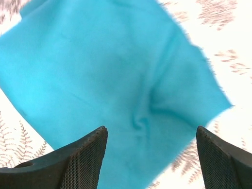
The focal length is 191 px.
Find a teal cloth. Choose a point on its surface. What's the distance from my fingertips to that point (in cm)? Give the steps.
Where the fingertips would meet: at (150, 130), depth ~ 14.9 cm
Teal cloth: at (104, 70), depth ~ 22.9 cm
Forward = object depth - fingertip depth = 22.9 - 14.9 = 8.0 cm
Right of the fingertips ~ -5.6 cm
Down from the fingertips ~ -6.2 cm
Total distance = sqrt(forward**2 + right**2 + down**2) = sqrt(8.0**2 + (-5.6)**2 + (-6.2)**2) = 11.6 cm
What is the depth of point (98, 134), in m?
0.128
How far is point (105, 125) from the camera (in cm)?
23.0
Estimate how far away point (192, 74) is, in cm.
22.5
